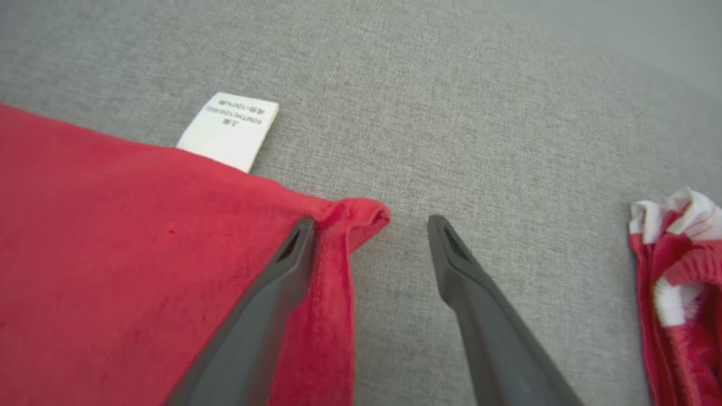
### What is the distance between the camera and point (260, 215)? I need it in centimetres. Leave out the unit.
10.0

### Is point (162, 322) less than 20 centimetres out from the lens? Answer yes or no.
yes

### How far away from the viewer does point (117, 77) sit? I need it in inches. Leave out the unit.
4.3

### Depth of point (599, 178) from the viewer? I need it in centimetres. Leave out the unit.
14.2

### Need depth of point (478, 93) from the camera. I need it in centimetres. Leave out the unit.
14.5

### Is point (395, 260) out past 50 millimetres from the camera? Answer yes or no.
yes

